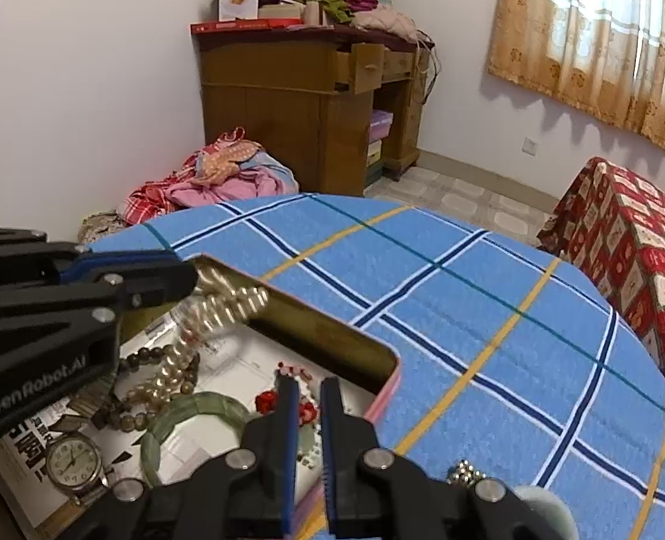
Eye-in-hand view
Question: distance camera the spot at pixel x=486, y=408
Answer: Approx. 19.1 centimetres

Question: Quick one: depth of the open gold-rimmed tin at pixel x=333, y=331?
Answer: Approx. 19.1 centimetres

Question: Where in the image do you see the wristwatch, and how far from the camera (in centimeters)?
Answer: x=73, y=462, 13.2 centimetres

